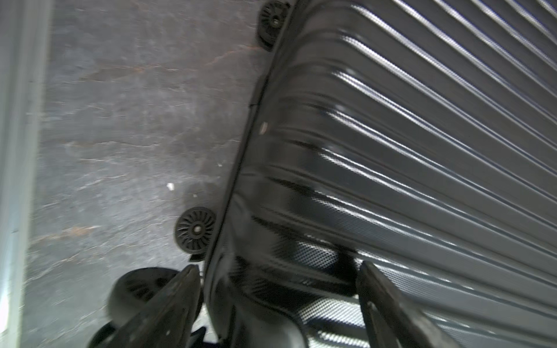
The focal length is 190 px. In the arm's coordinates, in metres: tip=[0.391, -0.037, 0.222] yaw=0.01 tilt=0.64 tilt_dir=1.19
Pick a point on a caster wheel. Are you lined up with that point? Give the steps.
Caster wheel: pixel (194, 227)
Where the gripper would land if lowered vertically: (277, 278)
Gap right in the picture ≈ -0.064 m
Gap up in the picture ≈ -0.004 m
Picture right, in the arm's axes = (cos(yaw), sin(yaw)) = (cos(0.01), sin(0.01)) = (1.000, 0.010)
Picture up, in the arm's axes = (-sin(yaw), cos(yaw)) = (-0.010, 1.000)
Move = gap right × picture right + gap up × picture up = -0.064 × (1.000, 0.010) + (-0.004) × (-0.010, 1.000) = (-0.064, -0.005) m
New position = tip + move = (0.391, -0.037) + (-0.064, -0.005) = (0.327, -0.042) m
Length of the move = √((-0.064)² + (-0.005)²) = 0.064 m
Lined up (within 0.02 m)? 0.064 ≥ 0.02, so no
